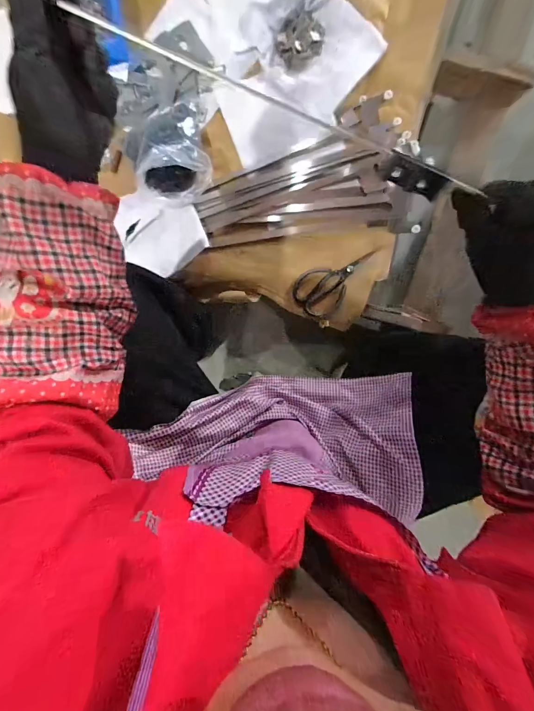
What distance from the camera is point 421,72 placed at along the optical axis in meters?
0.641

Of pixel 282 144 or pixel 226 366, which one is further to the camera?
pixel 226 366

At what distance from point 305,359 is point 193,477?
0.571 m

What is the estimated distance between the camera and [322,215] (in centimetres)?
65.6

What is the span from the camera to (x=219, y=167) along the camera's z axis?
0.658m

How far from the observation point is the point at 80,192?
0.243 metres

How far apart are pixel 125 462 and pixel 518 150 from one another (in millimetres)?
1208

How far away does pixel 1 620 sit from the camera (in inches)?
5.36

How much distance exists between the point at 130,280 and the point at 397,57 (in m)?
0.715

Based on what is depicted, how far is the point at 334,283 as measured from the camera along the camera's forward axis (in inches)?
26.99

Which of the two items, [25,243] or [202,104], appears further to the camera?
[202,104]

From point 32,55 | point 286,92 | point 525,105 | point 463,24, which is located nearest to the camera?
point 32,55

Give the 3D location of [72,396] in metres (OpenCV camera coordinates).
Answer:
(-0.164, 0.034, 0.256)

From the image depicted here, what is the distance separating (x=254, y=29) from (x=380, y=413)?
733 mm

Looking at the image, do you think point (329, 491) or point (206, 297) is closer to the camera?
point (329, 491)

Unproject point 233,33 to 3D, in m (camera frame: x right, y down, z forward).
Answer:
(-0.069, -0.663, 0.634)

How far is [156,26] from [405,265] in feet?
2.432

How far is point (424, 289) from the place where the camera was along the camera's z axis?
2.564ft

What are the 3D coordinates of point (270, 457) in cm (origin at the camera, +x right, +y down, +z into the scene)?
(0.2, 10.1, 31.5)

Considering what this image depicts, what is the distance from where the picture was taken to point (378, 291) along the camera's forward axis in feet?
2.847

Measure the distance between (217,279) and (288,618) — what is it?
602 millimetres

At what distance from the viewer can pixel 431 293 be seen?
771 mm

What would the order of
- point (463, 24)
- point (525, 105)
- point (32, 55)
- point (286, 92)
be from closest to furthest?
point (32, 55) → point (286, 92) → point (463, 24) → point (525, 105)
